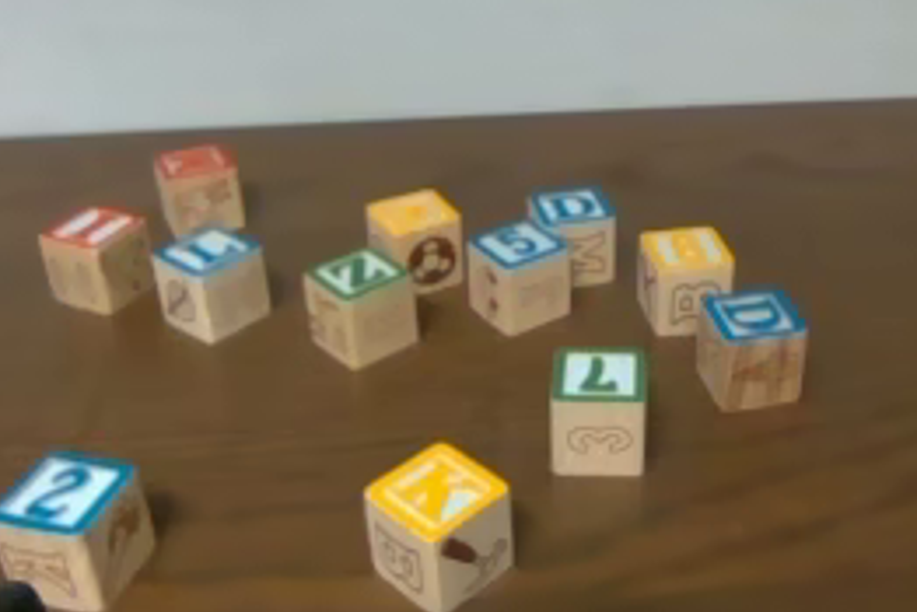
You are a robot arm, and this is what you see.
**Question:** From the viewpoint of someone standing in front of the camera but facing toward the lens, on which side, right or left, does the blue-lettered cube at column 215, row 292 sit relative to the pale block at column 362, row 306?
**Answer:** right

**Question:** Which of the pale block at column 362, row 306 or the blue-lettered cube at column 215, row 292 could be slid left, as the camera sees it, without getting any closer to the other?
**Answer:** the blue-lettered cube

